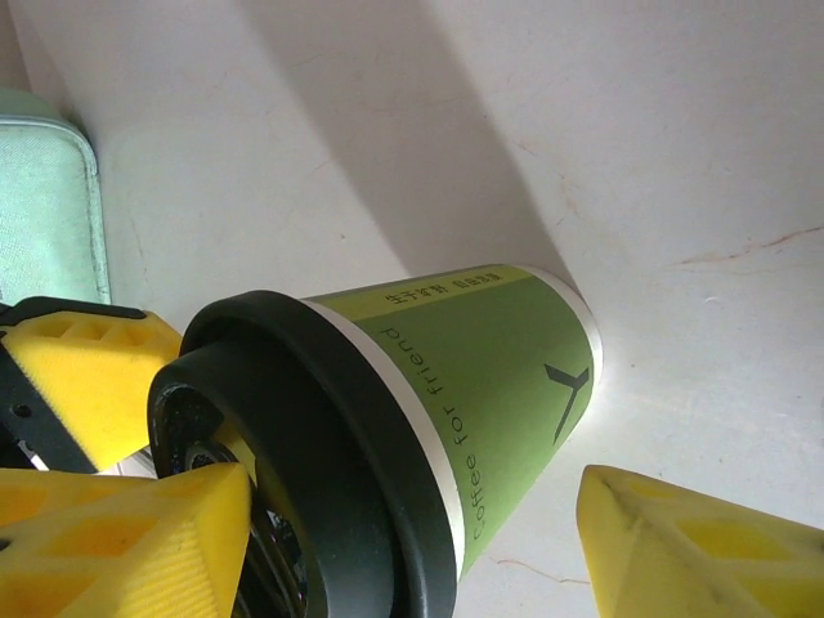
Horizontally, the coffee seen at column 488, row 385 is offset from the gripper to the right.
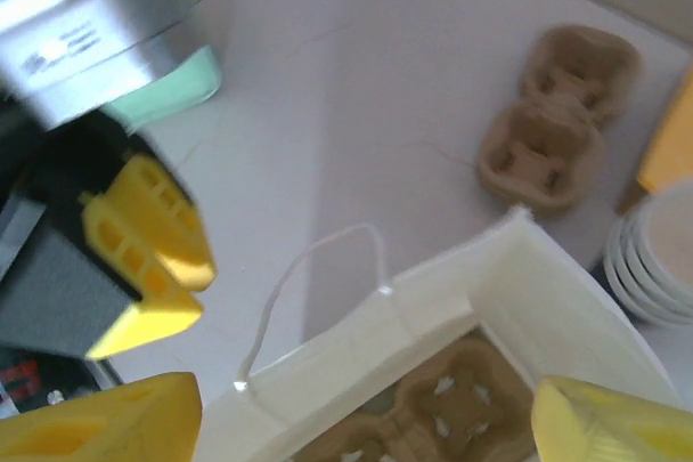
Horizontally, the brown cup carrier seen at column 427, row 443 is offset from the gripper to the right.
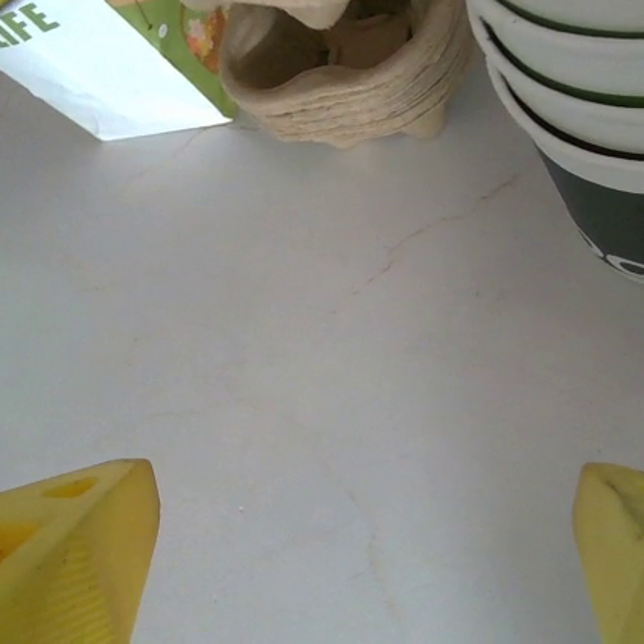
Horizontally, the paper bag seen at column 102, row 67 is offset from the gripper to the left.
